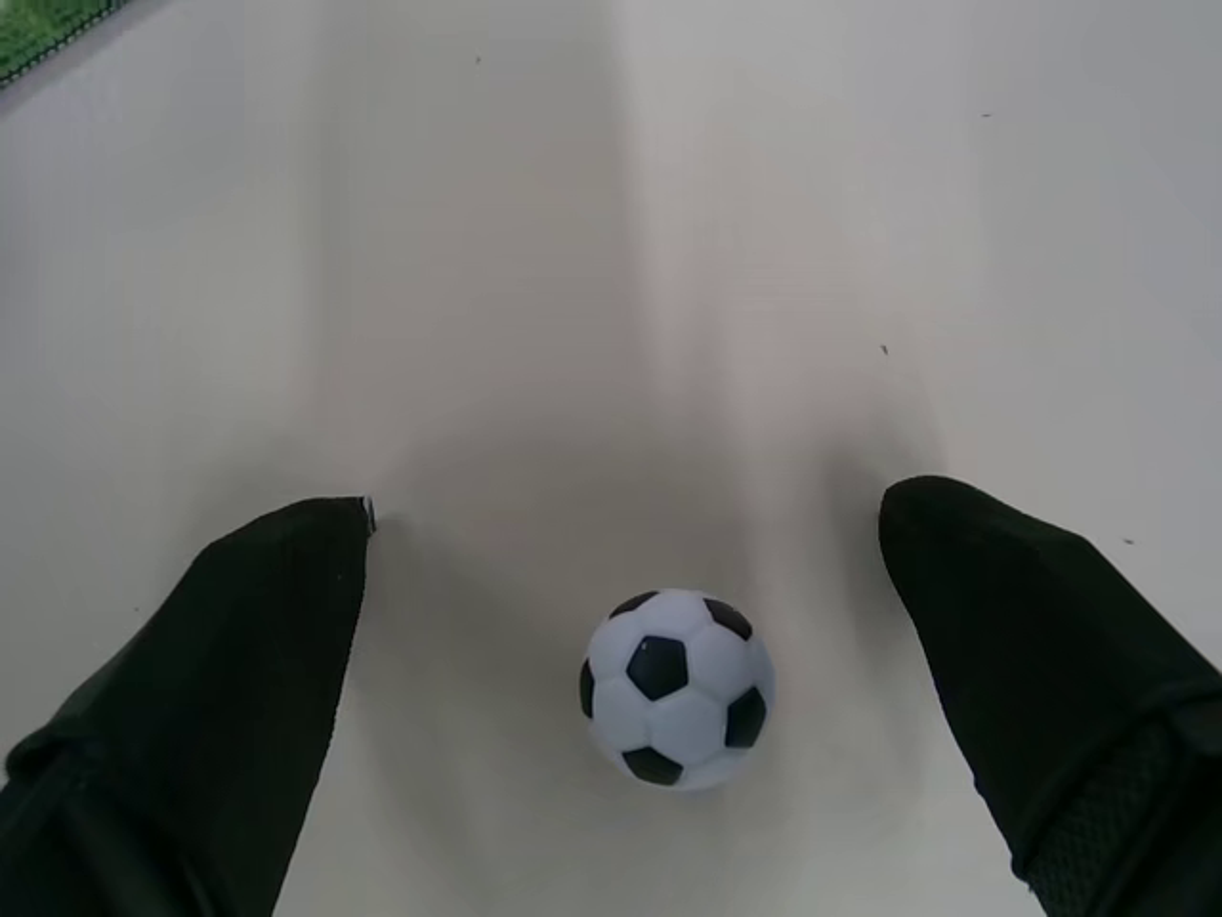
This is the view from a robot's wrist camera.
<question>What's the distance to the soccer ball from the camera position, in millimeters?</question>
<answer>~85 mm</answer>
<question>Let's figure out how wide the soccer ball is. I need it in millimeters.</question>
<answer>~22 mm</answer>
